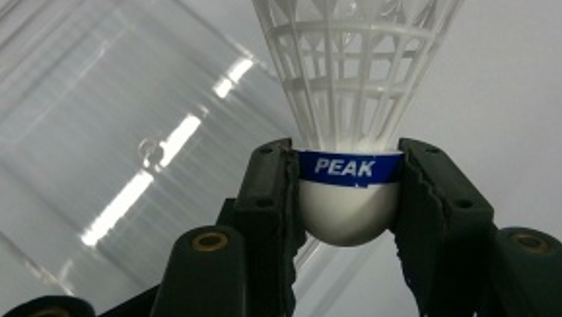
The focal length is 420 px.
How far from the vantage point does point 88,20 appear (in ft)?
1.06

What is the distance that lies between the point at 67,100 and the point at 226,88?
0.11 meters

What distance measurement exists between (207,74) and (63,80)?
0.10m

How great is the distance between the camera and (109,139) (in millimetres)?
306

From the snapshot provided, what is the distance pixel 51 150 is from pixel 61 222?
0.168 ft

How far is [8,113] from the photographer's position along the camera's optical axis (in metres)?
0.31

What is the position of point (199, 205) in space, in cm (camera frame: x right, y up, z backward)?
(-5.6, -3.2, -29.6)

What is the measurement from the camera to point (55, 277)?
0.29 m

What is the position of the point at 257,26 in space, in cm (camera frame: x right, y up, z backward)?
(-1.7, 10.0, -32.1)

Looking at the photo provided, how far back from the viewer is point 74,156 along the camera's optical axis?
0.30 metres

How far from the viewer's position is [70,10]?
12.74 inches

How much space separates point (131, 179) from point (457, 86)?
0.25 metres

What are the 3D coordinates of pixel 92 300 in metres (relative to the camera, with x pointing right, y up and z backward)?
(-0.125, -0.094, -0.286)

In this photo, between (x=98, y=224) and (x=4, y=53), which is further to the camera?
(x=4, y=53)

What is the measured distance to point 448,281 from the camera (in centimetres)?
7.1

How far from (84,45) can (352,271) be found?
253 mm

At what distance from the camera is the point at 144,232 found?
29.3cm

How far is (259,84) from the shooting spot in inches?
12.27

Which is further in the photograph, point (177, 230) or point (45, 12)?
point (45, 12)

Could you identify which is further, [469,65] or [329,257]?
[469,65]

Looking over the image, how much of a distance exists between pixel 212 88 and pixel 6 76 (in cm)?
14.8
